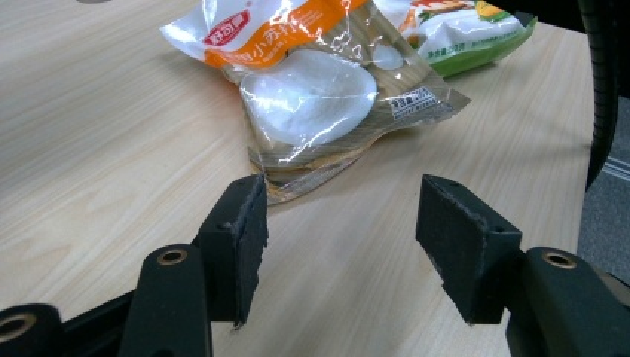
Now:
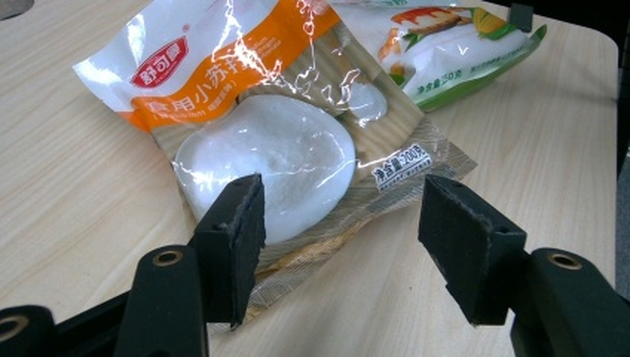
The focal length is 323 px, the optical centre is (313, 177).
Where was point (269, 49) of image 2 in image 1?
[313, 20]
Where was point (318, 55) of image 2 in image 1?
[352, 23]
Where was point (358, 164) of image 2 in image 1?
[379, 96]
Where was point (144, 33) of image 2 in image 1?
[216, 7]
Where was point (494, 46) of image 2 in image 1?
[491, 28]
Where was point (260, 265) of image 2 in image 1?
[299, 162]
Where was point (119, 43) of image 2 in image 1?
[196, 14]
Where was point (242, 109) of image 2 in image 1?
[291, 59]
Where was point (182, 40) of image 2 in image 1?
[245, 12]
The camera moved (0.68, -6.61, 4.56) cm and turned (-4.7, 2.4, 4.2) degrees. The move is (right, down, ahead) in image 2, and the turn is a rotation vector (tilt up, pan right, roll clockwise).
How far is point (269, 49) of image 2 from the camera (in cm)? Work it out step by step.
Match in image 1: (313, 20)
Lens distortion: small
Without the rotation = (313, 20) rotated by (4.7, -2.4, -4.2) degrees = (286, -14)
Disparity in y = -14 - 49 = -63 px
Pixels from centre = -14 - 177 = -191 px
Depth = (focal length * move down - pixels from centre * move ahead) / disparity = (323 * (-6.61) - (-191) * 4.56) / (-63) = (-2135.03 - (-870.96)) / (-63) = -1264.07 / (-63) = 20.1 cm
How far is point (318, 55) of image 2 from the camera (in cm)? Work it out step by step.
Match in image 1: (352, 23)
Lens distortion: small
Without the rotation = (352, 23) rotated by (4.7, -2.4, -4.2) degrees = (327, -12)
Disparity in y = -12 - 55 = -67 px
Pixels from centre = -12 - 177 = -189 px
Depth = (focal length * move down - pixels from centre * move ahead) / disparity = (323 * (-6.61) - (-189) * 4.56) / (-67) = (-2135.03 - (-861.84)) / (-67) = -1273.19 / (-67) = 19.0 cm
